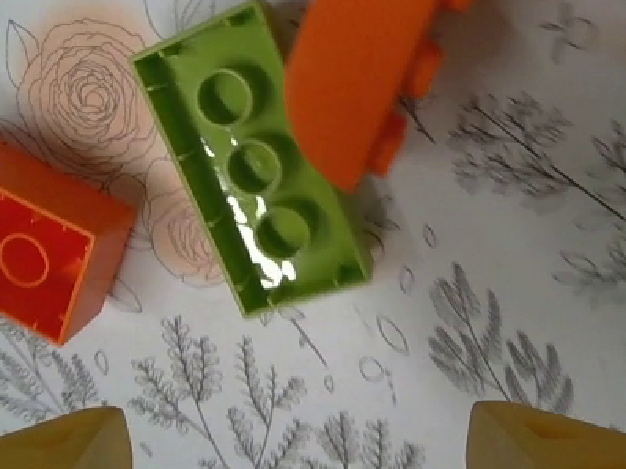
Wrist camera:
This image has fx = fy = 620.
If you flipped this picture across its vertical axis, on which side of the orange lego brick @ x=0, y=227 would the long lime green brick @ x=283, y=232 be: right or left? left
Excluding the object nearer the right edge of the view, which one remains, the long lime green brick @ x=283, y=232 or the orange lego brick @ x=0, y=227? the orange lego brick
